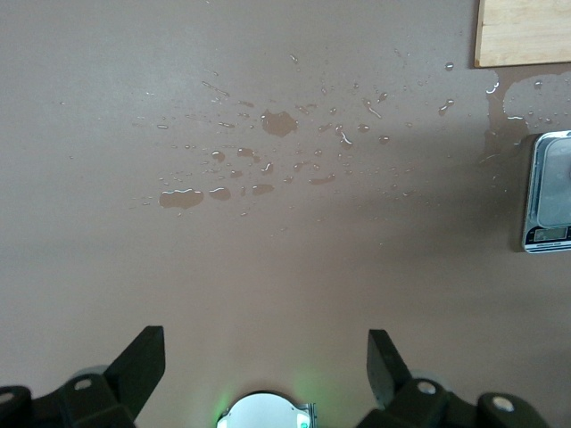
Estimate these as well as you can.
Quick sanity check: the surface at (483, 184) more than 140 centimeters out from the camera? No
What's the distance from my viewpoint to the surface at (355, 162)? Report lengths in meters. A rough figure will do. 0.56 meters
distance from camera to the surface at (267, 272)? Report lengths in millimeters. 613 millimeters
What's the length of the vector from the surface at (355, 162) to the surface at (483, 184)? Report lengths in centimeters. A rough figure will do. 22 centimeters
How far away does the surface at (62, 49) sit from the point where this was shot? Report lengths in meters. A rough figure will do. 0.50 meters
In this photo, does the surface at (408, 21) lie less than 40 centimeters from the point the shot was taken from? No
